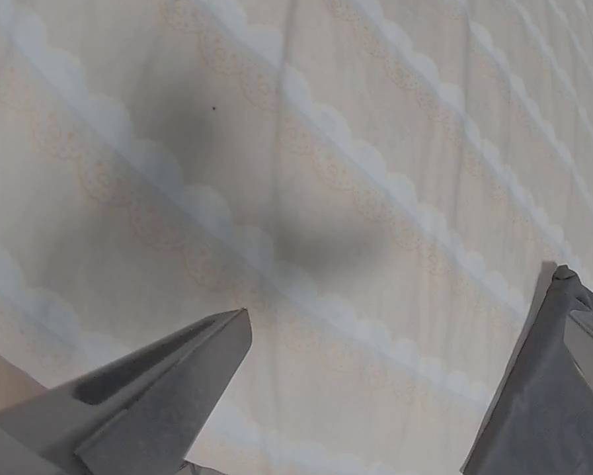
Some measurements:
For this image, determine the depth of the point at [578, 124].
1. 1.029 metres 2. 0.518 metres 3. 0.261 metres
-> 3
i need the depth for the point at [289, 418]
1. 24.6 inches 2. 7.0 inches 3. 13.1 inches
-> 2
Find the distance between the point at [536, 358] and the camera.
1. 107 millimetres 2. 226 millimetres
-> 2
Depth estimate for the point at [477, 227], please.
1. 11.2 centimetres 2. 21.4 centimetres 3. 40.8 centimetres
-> 2
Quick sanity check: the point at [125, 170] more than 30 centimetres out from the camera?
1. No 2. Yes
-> 1
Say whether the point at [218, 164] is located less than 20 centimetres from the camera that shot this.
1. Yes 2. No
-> 1
